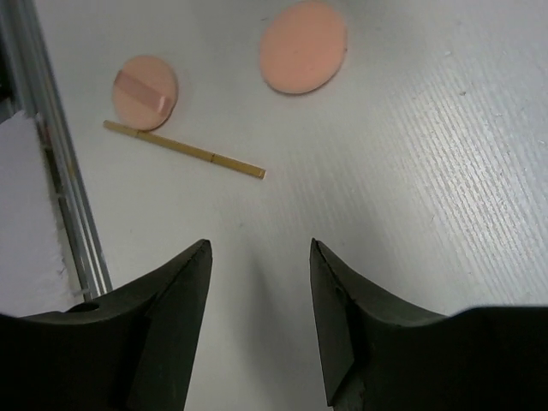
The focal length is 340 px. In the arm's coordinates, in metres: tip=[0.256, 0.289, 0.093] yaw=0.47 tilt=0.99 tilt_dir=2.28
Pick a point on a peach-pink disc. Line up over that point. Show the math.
Peach-pink disc: pixel (303, 44)
Going straight down, the gripper lands at: (304, 243)
Gap right in the image ~ 0.002 m
Gap up in the image ~ 0.128 m
Image right, in the arm's axes = (cos(yaw), sin(yaw)) = (cos(0.47), sin(0.47)) = (0.892, 0.453)
Image up, in the arm's axes = (-sin(yaw), cos(yaw)) = (-0.453, 0.892)
Move = gap right * image right + gap up * image up = 0.002 * (0.892, 0.453) + 0.128 * (-0.453, 0.892) = (-0.056, 0.115) m
Goal = tip + move = (0.256, 0.289) + (-0.056, 0.115) = (0.200, 0.404) m
Length of the move = sqrt((-0.056)**2 + 0.115**2) = 0.128 m
Lined up before moving (within 0.02 m)? 0.128 >= 0.02, so no
